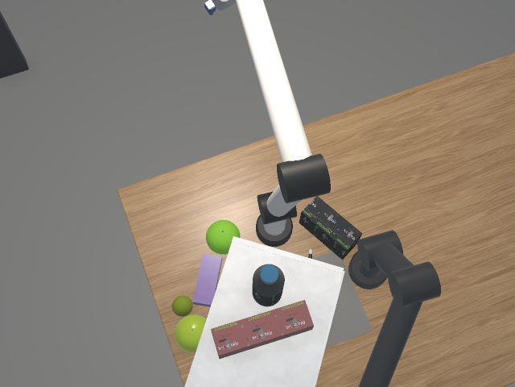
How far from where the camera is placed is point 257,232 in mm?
1646

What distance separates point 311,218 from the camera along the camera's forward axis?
1.60 m

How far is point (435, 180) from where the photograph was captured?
1731mm

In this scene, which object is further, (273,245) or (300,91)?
(300,91)

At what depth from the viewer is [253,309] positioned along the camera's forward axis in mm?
1266

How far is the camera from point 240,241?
1314 mm

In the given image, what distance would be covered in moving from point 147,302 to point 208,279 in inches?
32.44

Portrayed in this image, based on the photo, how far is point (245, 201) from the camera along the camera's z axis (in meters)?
1.70

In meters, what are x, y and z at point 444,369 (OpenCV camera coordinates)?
(0.423, 0.398, 1.557)

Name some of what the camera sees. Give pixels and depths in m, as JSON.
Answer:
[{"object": "ball", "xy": [182, 305], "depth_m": 1.553}, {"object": "bottle", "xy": [268, 285], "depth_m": 1.171}]

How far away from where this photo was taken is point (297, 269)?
1295mm

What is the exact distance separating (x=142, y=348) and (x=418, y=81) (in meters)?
1.45

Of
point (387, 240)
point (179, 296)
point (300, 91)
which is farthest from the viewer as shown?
point (300, 91)

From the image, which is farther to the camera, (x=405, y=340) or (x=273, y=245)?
(x=273, y=245)

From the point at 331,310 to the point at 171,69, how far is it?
5.480 ft

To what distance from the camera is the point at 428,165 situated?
1.75 m

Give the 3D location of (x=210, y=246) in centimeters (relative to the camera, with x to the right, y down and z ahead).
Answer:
(-11.0, 12.3, 160.5)

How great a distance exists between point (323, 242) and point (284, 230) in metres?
0.10
